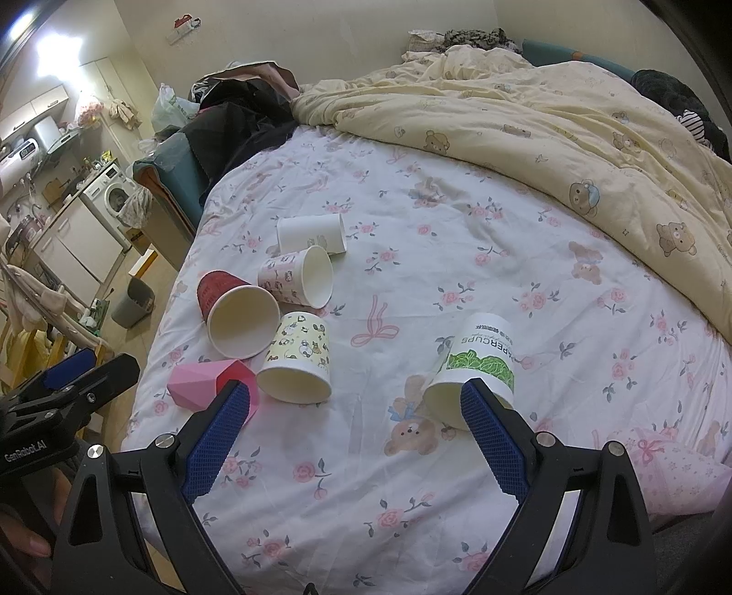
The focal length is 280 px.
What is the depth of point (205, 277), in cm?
34.2
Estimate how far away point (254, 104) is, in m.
0.878
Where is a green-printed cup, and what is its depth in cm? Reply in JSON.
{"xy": [481, 352], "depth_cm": 18.7}
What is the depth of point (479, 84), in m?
0.562
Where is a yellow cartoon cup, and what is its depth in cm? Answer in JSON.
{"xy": [296, 368], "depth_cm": 21.9}
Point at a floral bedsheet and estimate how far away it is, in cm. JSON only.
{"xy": [331, 494], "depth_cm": 19.7}
